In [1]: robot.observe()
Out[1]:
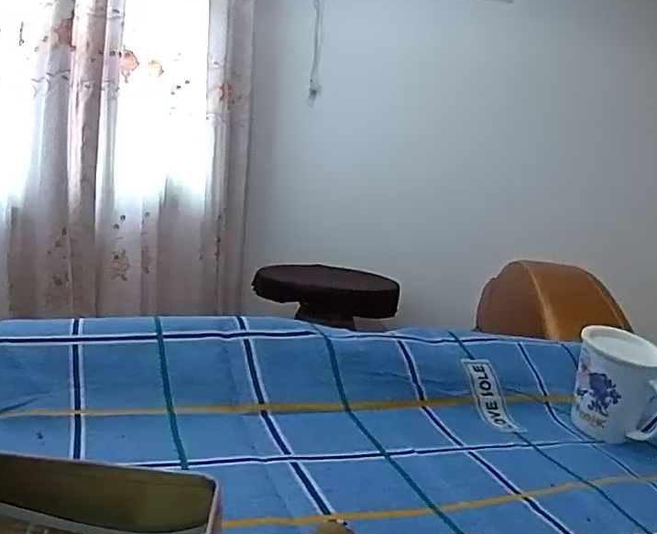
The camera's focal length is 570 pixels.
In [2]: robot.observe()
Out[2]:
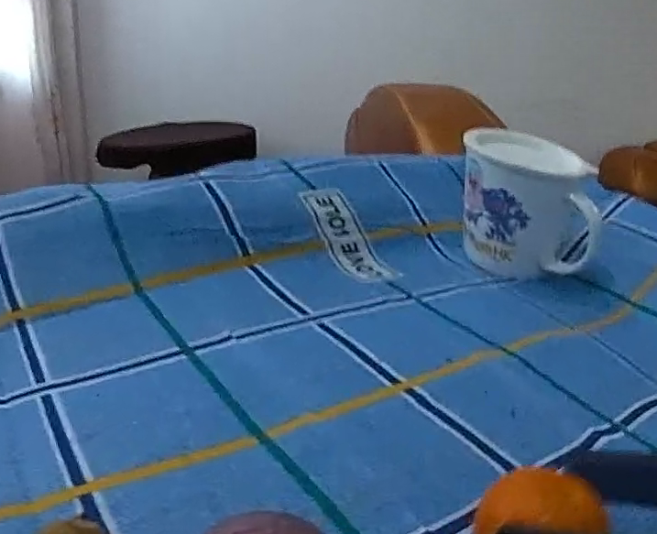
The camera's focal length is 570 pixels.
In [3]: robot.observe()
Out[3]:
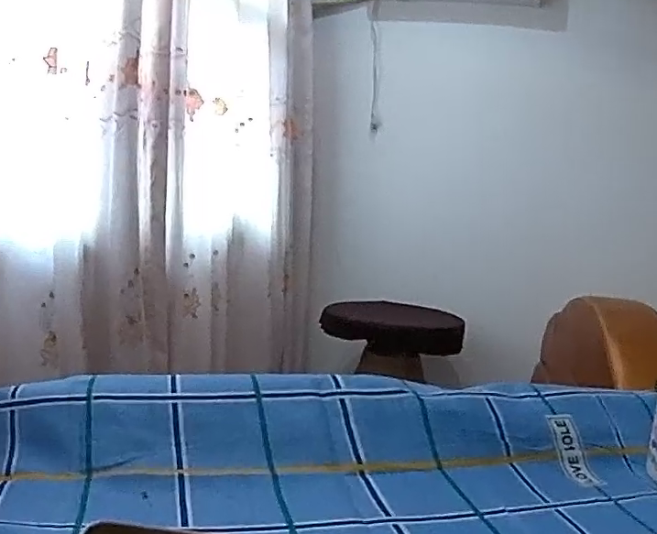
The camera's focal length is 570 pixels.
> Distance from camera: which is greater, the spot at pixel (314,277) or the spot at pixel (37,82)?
spot at pixel (314,277)
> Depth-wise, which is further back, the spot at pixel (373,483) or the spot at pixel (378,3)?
spot at pixel (378,3)
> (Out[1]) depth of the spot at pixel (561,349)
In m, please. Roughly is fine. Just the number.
0.6
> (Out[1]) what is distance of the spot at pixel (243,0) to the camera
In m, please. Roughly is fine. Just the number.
2.4
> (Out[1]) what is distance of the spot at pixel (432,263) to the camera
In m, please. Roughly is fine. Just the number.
2.7
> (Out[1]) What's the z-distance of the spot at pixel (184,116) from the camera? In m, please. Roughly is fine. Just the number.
2.2
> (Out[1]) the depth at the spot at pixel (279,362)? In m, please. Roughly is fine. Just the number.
0.5
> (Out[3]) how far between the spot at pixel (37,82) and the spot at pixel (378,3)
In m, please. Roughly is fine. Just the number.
2.0
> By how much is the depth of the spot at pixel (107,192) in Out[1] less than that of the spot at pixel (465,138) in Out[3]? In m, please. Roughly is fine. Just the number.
1.0
